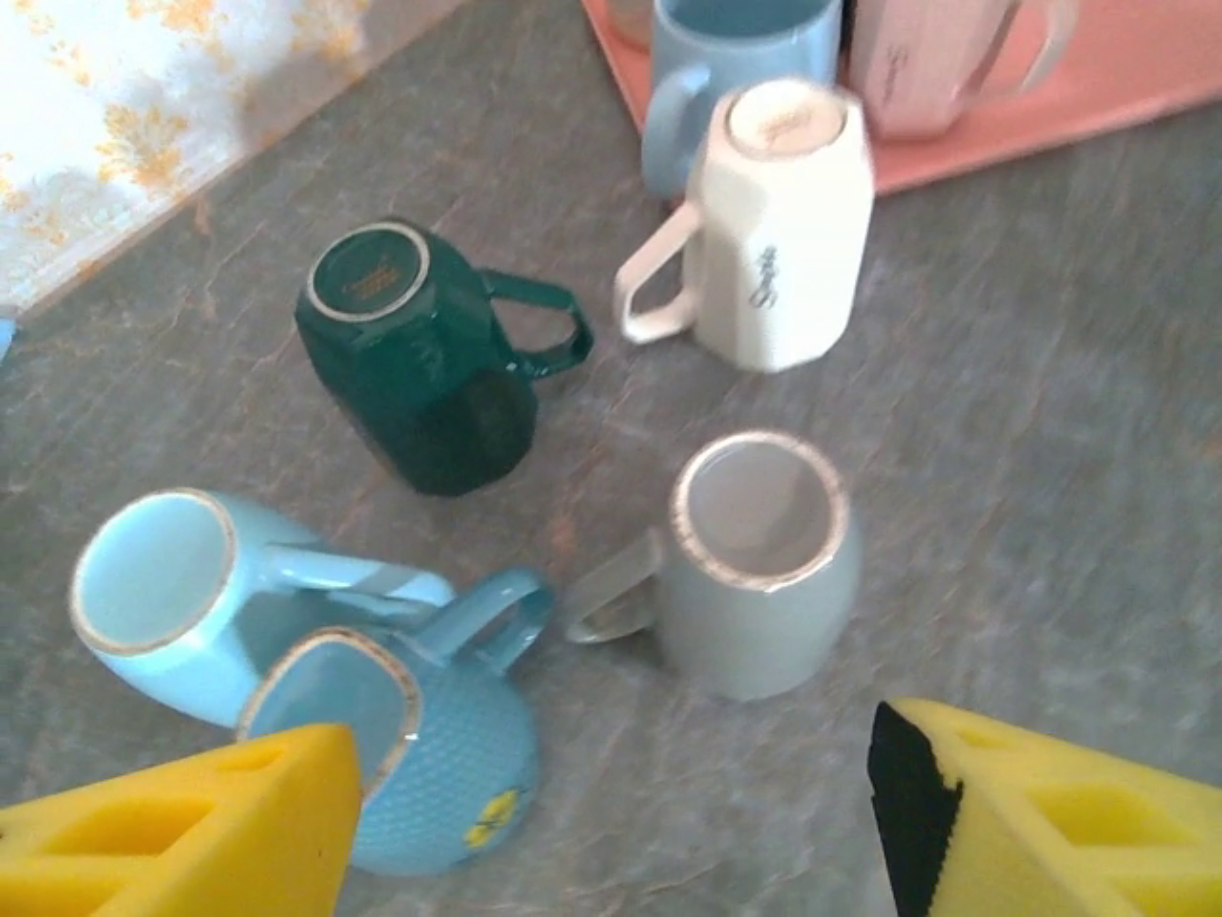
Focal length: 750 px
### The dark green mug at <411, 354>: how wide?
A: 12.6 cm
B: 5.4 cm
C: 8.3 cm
C

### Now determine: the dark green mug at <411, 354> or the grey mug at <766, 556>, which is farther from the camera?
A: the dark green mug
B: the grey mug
A

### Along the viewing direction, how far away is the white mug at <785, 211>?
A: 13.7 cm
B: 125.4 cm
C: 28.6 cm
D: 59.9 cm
C

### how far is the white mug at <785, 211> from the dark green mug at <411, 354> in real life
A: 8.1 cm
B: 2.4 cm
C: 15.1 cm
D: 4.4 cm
C

